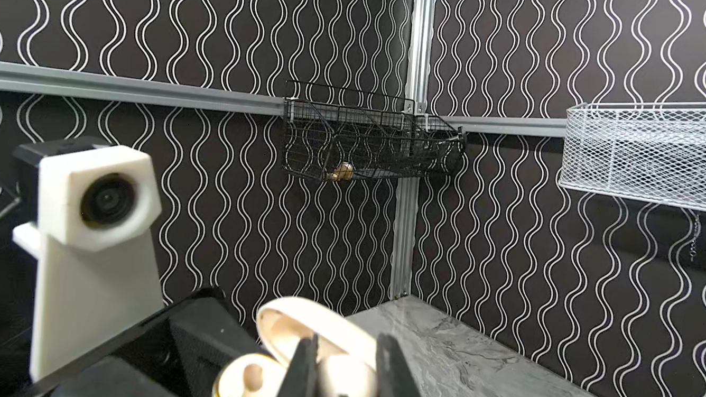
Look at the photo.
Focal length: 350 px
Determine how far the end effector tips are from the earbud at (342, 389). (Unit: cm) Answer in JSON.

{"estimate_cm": 1.9}

